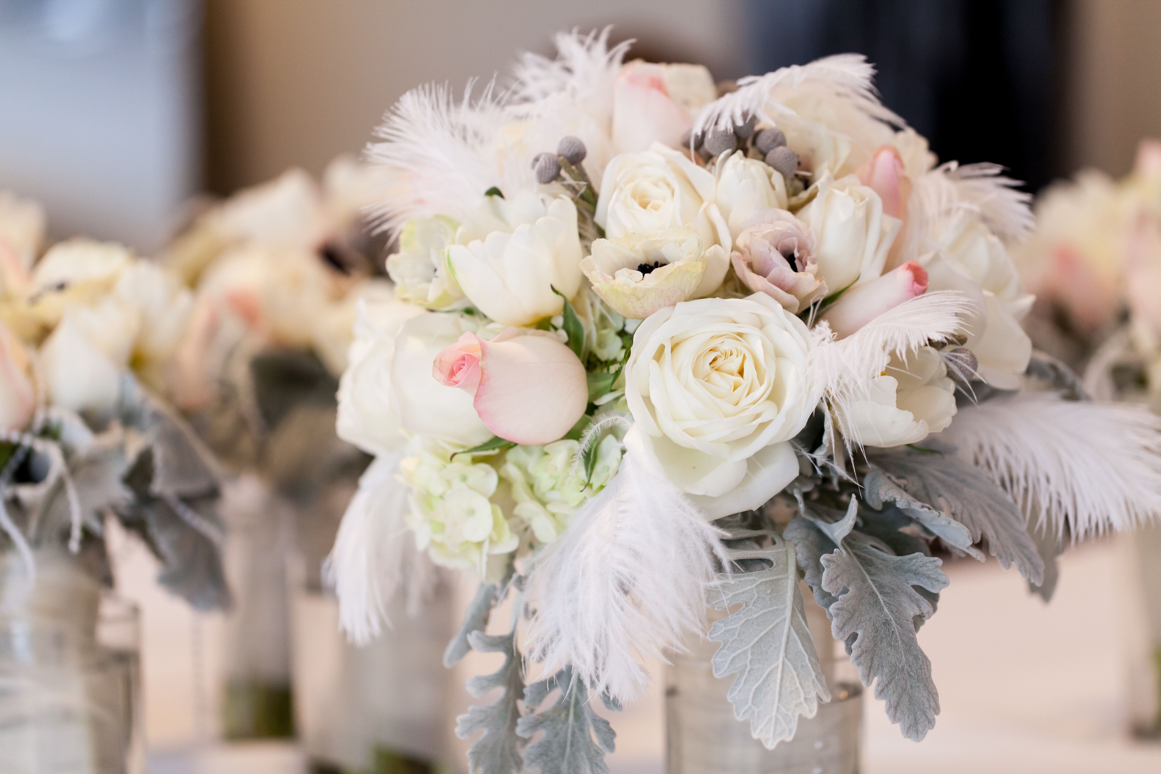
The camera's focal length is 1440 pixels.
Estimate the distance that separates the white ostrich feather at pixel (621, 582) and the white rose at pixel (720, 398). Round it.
0.07 m

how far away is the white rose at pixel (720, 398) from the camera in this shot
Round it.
0.51 m

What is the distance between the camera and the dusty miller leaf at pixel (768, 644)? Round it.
0.50 m

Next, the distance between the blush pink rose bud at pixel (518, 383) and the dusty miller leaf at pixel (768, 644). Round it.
0.13 m

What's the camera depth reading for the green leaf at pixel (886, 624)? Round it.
0.50 m

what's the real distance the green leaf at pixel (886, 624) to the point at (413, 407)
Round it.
0.19 m

